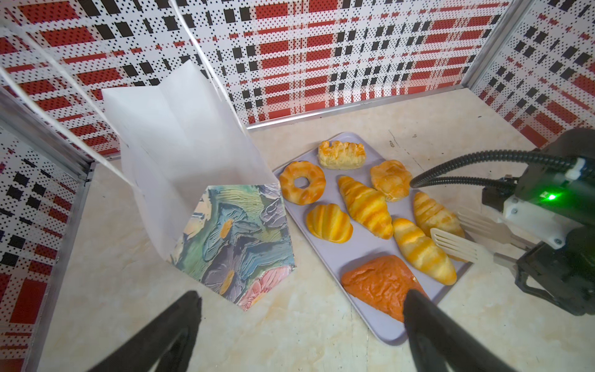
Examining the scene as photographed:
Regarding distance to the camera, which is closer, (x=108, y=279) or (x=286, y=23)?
(x=108, y=279)

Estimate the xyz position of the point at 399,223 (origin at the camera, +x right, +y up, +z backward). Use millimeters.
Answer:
(190, -72, -408)

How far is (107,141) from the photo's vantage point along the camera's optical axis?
0.519m

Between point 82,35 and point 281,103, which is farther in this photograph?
point 281,103

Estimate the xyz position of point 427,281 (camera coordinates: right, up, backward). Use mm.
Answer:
(227, -165, -377)

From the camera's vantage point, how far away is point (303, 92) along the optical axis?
24.18 inches

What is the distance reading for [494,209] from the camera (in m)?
0.291

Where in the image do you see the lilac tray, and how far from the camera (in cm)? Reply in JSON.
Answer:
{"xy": [350, 251], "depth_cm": 40.3}

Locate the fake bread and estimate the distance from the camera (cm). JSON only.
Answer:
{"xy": [365, 205], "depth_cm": 40.5}

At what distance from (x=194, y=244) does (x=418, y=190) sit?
0.473m

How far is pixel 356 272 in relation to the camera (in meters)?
0.354

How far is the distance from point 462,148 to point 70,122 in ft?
3.085

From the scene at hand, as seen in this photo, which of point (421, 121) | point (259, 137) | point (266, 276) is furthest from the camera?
point (421, 121)

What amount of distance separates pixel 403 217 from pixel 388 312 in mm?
186

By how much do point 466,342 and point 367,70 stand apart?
2.234 feet

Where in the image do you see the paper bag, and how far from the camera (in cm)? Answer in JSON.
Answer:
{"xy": [193, 139], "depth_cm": 29.7}

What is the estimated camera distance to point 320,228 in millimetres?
393

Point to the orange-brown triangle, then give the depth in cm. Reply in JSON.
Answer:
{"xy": [379, 283], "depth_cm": 33.0}

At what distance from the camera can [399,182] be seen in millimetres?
434

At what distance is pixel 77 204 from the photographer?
488 mm

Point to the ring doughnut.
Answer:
(314, 193)

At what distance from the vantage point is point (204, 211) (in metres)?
0.160
